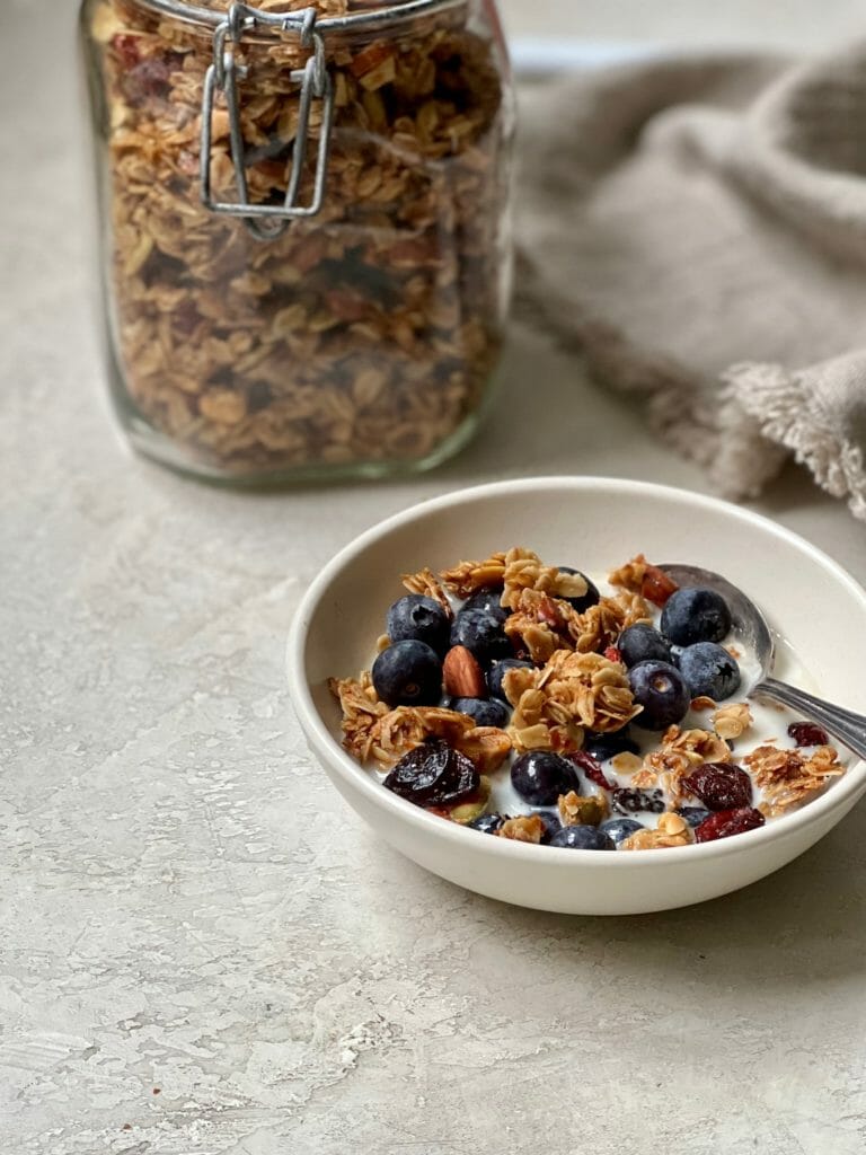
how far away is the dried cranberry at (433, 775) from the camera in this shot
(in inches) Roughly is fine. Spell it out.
Twenty-one inches
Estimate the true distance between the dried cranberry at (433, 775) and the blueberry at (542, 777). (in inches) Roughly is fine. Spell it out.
One inch
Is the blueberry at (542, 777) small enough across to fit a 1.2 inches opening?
Yep
